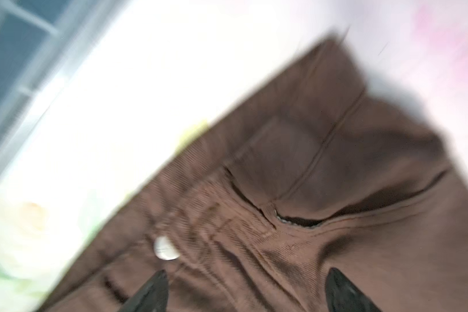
Question: What is the depth gap between the gripper fingertips and the button, along the approach direction only? Answer in inches. Roughly is fine.
Answer: ~2 inches

Question: Are you pointing at the button closely enough that the miss is under 2 inches? (Y/N)
Answer: N

